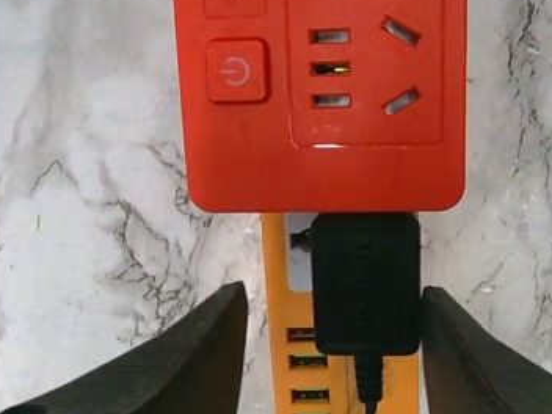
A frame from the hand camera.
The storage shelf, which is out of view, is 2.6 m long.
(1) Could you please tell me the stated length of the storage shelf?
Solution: The storage shelf is stated to be 2.6 m long.
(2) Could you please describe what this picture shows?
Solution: A dark gripper is positioned around a black plug with a cord, beside a red power strip and a yellow-orange one on a white surface with grey marble-like veins.
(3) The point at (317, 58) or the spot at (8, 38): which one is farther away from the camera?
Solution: the spot at (8, 38)
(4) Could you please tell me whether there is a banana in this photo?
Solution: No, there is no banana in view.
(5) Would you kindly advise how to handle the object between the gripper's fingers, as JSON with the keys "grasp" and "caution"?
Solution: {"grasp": "Hold the body firmly by its two opposite sides", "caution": "Avoid pulling on the cord"}
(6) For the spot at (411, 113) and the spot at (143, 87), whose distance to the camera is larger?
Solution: the spot at (143, 87)
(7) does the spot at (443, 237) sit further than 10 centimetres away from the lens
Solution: yes
